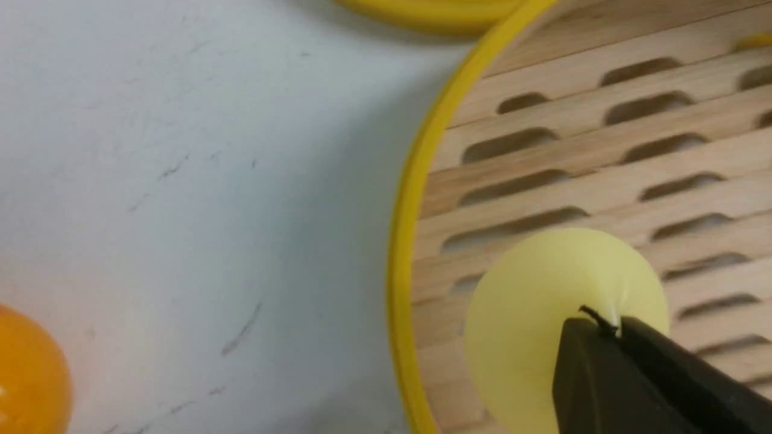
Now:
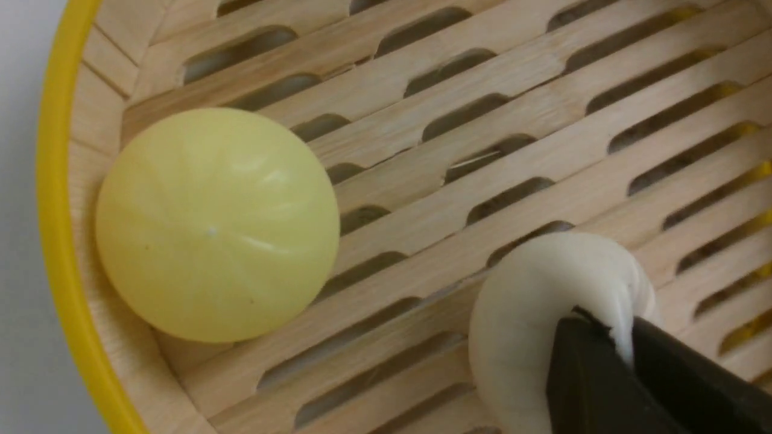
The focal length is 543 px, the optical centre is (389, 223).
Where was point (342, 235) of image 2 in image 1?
hidden
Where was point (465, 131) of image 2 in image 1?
[687, 240]
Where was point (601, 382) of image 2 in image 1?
on the gripper
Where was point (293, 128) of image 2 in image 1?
[542, 212]
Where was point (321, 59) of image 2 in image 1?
[574, 161]
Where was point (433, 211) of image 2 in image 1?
hidden
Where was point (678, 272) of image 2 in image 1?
out of view
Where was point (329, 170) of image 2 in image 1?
hidden
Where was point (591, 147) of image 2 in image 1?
out of view
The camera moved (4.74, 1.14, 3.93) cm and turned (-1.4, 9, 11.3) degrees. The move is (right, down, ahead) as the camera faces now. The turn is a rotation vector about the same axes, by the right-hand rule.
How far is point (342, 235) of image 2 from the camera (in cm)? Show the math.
In image 1: hidden, so can't triangulate
Estimated depth: about 15.3 cm
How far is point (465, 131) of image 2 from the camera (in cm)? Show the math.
In image 1: (687, 240)
Lens distortion: small
With the camera's turn undone = (687, 240) rotated by (1.4, -9, -11.3) degrees = (581, 179)
Shift in x = 581 - 465 = 116 px
Pixels from centre = 581 - 389 = 192 px
Depth = (focal length * move right - pixels from centre * move ahead) / shift = (543 * 4.74 - 192 * 3.93) / 116 = (2573.82 - 754.56) / 116 = 1819.26 / 116 = 15.7 cm
